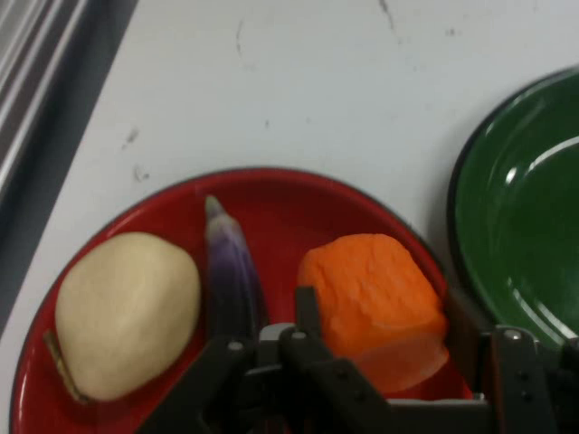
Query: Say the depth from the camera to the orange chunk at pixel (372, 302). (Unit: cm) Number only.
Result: 17.8
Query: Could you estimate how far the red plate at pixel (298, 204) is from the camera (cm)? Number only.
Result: 33.0
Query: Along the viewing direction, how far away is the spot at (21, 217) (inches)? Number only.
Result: 15.7
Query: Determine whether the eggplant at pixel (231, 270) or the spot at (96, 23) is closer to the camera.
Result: eggplant at pixel (231, 270)
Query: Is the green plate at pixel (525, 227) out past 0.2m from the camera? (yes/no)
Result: yes
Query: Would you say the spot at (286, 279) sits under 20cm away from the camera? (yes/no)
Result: no
